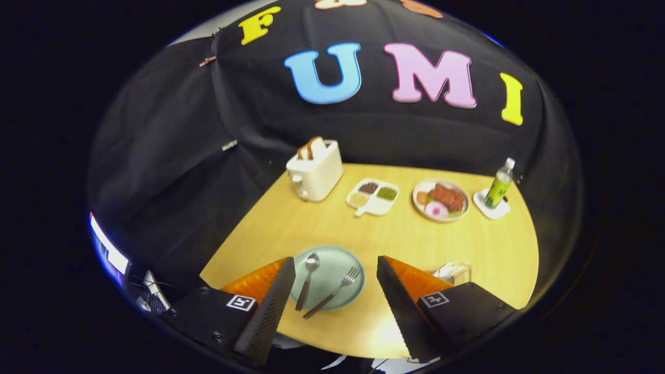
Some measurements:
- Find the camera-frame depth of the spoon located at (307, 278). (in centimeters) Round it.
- Roughly 38 cm.
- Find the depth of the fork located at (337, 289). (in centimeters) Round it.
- Roughly 34 cm.
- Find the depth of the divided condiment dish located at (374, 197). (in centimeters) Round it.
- Roughly 58 cm.
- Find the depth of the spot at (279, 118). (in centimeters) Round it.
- Roughly 73 cm.
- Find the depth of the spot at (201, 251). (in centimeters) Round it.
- Roughly 71 cm.
